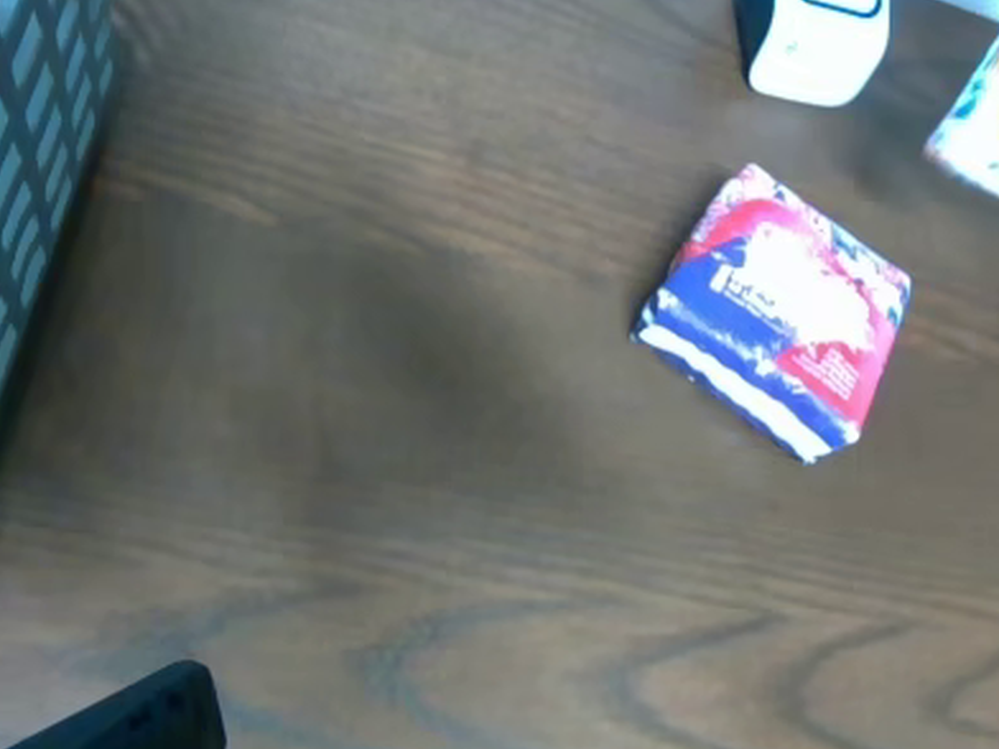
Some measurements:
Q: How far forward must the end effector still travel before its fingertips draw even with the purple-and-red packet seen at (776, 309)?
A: 0.372 m
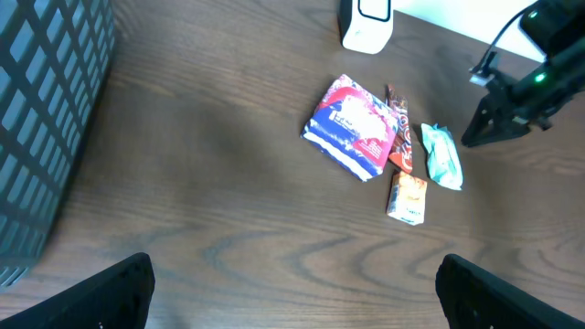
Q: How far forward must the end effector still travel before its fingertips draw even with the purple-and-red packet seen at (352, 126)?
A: 0.371 m
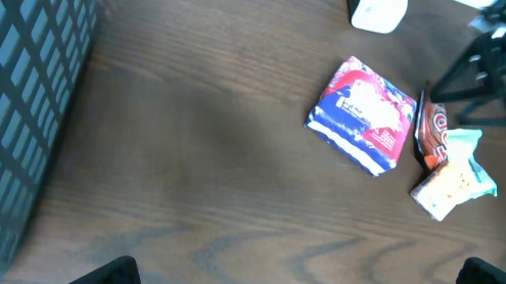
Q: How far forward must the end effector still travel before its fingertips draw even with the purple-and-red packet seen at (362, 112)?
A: 0.361 m
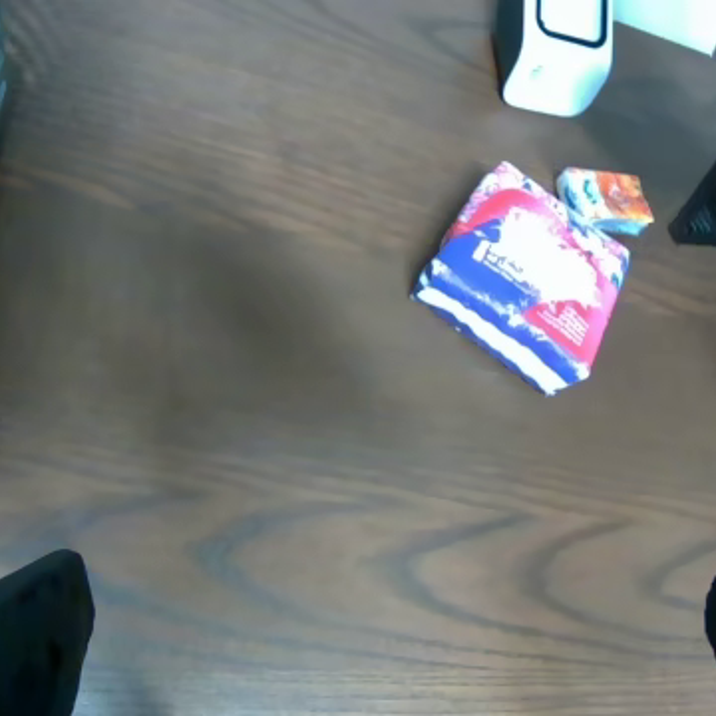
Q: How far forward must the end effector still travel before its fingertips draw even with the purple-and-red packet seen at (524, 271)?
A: 0.359 m
